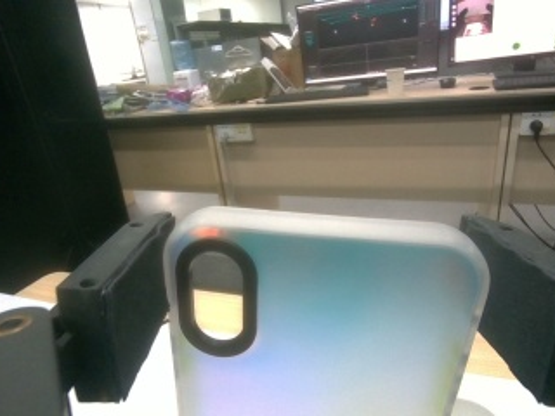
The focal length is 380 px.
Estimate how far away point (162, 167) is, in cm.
190.3
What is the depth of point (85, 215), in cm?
148.6
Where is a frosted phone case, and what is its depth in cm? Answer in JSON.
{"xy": [366, 288], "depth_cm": 7.8}
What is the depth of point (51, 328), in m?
0.064
